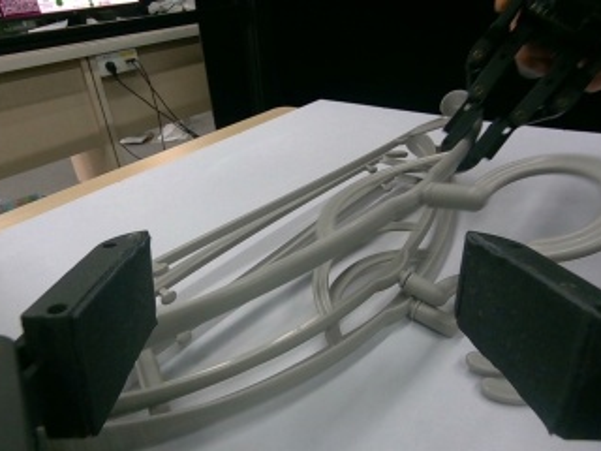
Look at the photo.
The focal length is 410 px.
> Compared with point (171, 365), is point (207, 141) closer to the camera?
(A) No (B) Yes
A
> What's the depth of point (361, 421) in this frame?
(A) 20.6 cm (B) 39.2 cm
A
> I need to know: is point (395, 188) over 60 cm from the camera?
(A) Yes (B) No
B
